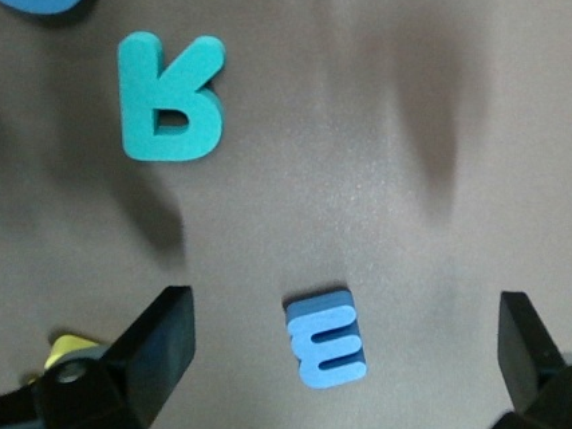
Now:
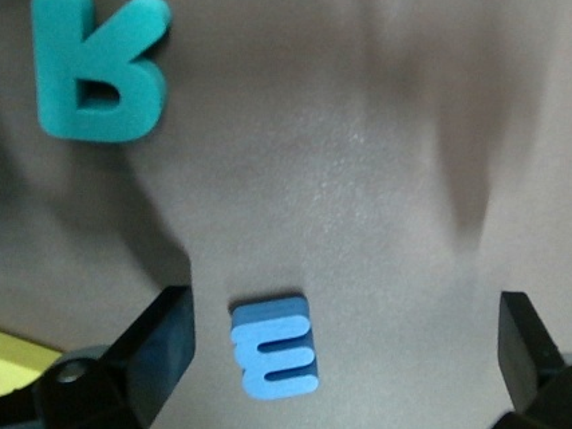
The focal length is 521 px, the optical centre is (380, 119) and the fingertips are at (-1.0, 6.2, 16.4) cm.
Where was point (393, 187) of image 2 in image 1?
[419, 183]
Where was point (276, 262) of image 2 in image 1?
[322, 258]
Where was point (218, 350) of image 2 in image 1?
[276, 344]
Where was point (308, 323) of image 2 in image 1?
[354, 313]
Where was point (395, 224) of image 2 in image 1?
[423, 217]
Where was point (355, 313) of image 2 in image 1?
[394, 301]
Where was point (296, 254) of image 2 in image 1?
[339, 250]
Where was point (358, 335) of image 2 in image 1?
[398, 323]
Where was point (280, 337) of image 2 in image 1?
[330, 327]
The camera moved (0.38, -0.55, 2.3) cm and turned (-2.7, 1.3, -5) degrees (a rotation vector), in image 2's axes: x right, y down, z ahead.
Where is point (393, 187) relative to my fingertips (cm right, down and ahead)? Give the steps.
Match in image 1: (419, 183)
Lens distortion: small
Corrected for the turn = (419, 183) rotated by (2.7, -1.3, 5) degrees = (402, 161)
Parallax in y = 161 - 187 = -26 px
Pixels from centre = 161 - 119 = 42 px
Depth = (focal length · move down - pixels from centre · move ahead) / parallax = (521 · (-0.55) - 42 · 2.3) / (-26) = (-286.55 - 96.6) / (-26) = -383.15 / (-26) = 14.7 cm
Right of the camera = (x - centre x) · depth / focal length = (393 - 380) · 14.7 / 521 = 0.4 cm
Down from the camera = (y - centre y) · depth / focal length = (187 - 119) · 14.7 / 521 = 1.9 cm
Offset = (right, down, depth) - fingertips = (0.4, 1.9, 14.7) - (-1.0, 6.2, 16.4) = (1.4, -4.3, -1.7) cm
Between the fingers? no
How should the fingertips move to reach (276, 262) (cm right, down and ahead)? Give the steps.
Match in image 1: (322, 258)
Lens distortion: small
Corrected for the turn = (322, 258) rotated by (2.7, -1.3, 5) degrees = (300, 226)
Parallax in y = 226 - 262 = -36 px
Pixels from centre = 226 - 119 = 107 px
Depth = (focal length · move down - pixels from centre · move ahead) / parallax = (521 · (-0.55) - 107 · 2.3) / (-36) = (-286.55 - 246.1) / (-36) = -532.65 / (-36) = 14.8 cm
Right of the camera = (x - centre x) · depth / focal length = (276 - 380) · 14.8 / 521 = -3.0 cm
Down from the camera = (y - centre y) · depth / focal length = (262 - 119) · 14.8 / 521 = 4.1 cm
Offset = (right, down, depth) - fingertips = (-3.0, 4.1, 14.8) - (-1.0, 6.2, 16.4) = (-2.0, -2.1, -1.6) cm
Between the fingers? no
